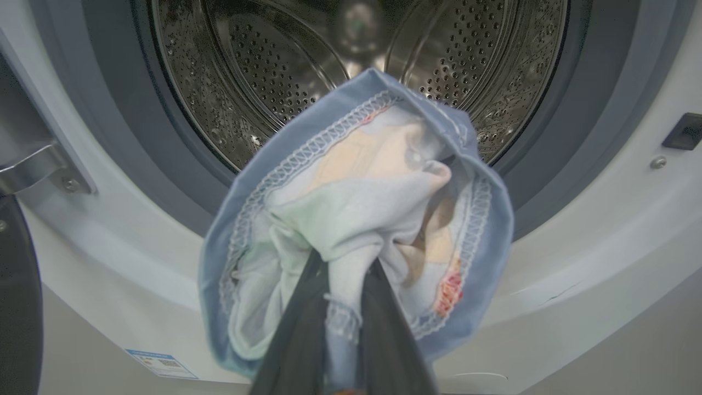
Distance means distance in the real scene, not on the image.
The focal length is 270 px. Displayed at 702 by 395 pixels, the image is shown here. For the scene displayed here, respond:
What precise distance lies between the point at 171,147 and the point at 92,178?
52 millimetres

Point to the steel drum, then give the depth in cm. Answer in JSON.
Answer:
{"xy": [257, 76], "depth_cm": 45.3}

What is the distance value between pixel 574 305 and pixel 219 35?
0.558 m

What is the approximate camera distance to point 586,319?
0.811 feet

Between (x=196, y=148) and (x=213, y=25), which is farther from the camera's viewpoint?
(x=213, y=25)

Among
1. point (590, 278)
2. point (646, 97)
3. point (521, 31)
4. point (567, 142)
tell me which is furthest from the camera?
point (521, 31)

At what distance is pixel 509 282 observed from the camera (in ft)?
0.764

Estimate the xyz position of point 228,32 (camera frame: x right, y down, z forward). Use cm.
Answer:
(-18.9, -25.0, 41.2)

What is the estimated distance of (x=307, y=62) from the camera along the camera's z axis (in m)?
0.435

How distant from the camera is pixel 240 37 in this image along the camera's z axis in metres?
0.417

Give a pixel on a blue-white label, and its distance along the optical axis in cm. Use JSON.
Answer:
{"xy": [161, 363], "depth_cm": 35.2}

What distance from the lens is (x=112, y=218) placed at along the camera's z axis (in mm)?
193

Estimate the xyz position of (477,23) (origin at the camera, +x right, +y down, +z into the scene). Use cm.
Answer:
(18.8, -25.2, 39.5)

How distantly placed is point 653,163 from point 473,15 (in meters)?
0.336

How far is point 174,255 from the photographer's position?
0.220 metres

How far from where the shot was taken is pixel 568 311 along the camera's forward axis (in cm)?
23.8

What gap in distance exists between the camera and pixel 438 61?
1.405 feet

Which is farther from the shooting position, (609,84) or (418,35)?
(418,35)

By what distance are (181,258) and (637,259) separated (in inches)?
13.84
